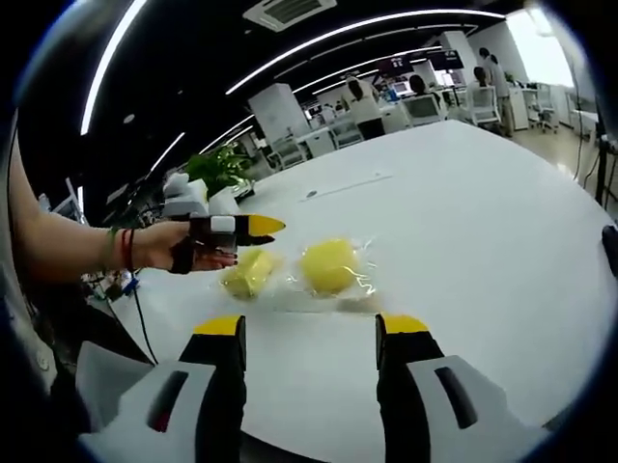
Prompt: Which has the larger depth value, the surface at (466, 318) or the surface at (363, 135)?
Response: surface at (363, 135)

Prompt: what is distance between the surface at (339, 311) and the surface at (314, 127)
I need it in millimetres. Number only.
Response: 5868

Prompt: Which is farther out, the surface at (482, 250) or the surface at (314, 127)?
Response: surface at (314, 127)

Prompt: what depth is the surface at (297, 114) at
I need it in millimetres. Number only.
Response: 5245

Prompt: Which one's nearer, the surface at (339, 311) or the surface at (392, 145)?
Response: surface at (339, 311)

Prompt: How far are the surface at (392, 145) and the surface at (466, 318) from each other, in millimetres? Number only.
Response: 759

Prompt: how far away is the surface at (297, 114) from the surface at (482, 250)
I need it in millimetres. Number only.
Response: 6070

